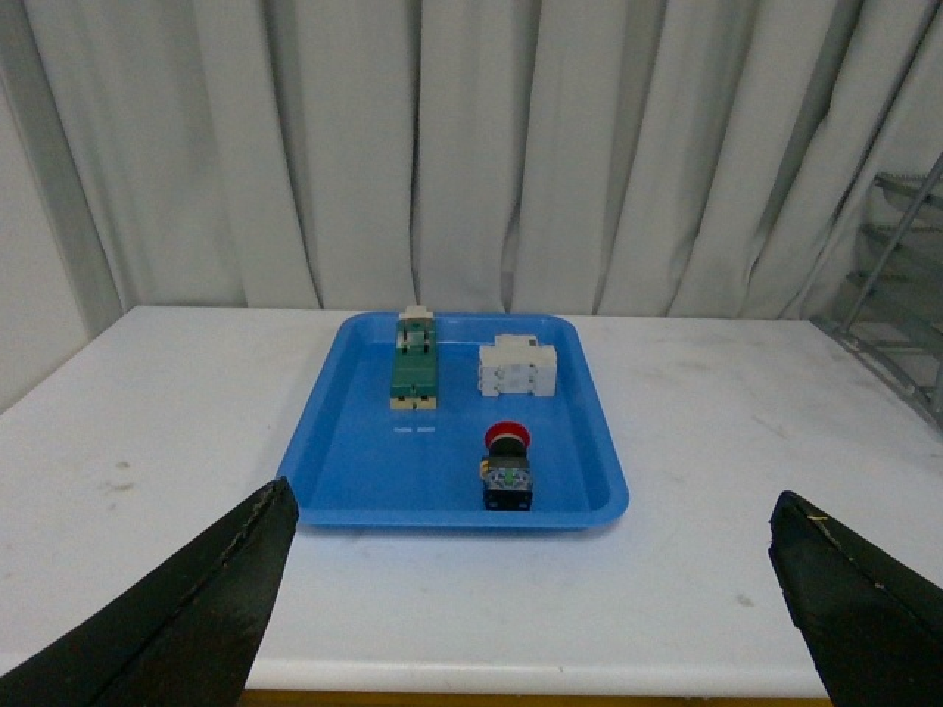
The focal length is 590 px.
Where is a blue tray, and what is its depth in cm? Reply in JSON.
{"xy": [348, 470], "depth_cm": 49.6}
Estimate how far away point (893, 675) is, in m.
0.074
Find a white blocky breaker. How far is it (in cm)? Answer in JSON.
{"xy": [516, 368], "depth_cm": 57.7}
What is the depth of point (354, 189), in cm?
65.4
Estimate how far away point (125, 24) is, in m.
0.561
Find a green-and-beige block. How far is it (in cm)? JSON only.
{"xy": [417, 363], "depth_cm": 58.1}
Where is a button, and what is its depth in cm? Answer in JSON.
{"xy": [504, 464], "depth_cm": 45.4}
